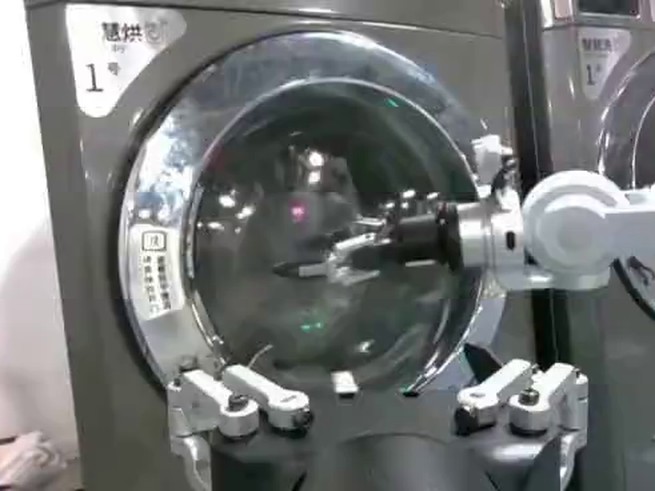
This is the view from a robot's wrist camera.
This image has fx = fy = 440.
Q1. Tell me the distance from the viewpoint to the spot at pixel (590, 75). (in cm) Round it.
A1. Roughly 74 centimeters.

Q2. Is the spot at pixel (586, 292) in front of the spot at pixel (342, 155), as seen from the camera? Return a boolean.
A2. False

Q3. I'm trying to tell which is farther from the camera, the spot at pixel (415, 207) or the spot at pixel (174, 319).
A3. The spot at pixel (415, 207).

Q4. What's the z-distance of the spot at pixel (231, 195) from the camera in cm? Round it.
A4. Roughly 57 centimeters.

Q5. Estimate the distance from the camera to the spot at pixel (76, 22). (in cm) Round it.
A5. Roughly 49 centimeters.

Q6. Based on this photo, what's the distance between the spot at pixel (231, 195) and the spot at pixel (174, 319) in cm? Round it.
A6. Roughly 17 centimeters.

